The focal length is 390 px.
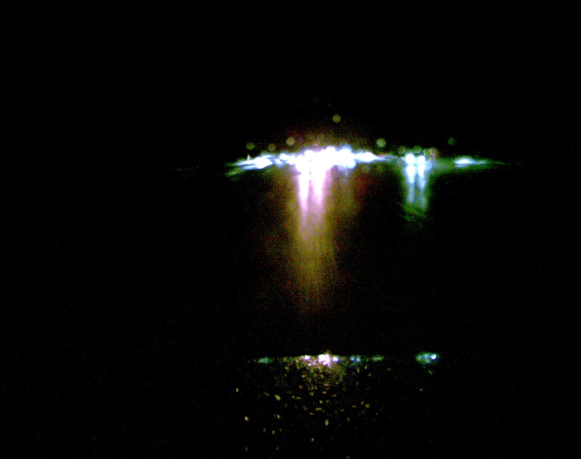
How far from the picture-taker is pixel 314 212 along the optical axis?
10966 mm

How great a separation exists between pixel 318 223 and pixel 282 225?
87 centimetres

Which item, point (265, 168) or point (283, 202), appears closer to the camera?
point (283, 202)

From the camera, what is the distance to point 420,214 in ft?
33.0

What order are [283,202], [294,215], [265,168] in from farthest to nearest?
1. [265,168]
2. [283,202]
3. [294,215]

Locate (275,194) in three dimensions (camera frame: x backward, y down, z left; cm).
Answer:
(-1648, -148, 64)

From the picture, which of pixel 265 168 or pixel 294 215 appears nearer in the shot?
pixel 294 215

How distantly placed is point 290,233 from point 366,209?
3.60 meters

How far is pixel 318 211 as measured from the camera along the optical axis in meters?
11.3

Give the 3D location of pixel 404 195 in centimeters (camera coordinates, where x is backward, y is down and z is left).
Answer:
(-1418, -121, -422)

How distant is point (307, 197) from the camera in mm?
14992

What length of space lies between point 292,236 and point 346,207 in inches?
163

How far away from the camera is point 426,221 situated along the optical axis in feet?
29.5

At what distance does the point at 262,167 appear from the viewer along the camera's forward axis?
128 ft

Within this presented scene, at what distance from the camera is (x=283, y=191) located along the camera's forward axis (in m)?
17.7

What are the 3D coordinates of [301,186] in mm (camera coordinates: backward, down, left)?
(-19330, -2092, -563)

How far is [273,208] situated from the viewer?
12175 mm

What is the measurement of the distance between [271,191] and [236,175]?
13883 millimetres

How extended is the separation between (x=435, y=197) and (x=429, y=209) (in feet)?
9.34

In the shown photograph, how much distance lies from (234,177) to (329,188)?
13432mm

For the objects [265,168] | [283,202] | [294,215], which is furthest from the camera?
[265,168]

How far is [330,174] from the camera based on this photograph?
96.2 ft

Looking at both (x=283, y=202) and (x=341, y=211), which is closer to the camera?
(x=341, y=211)
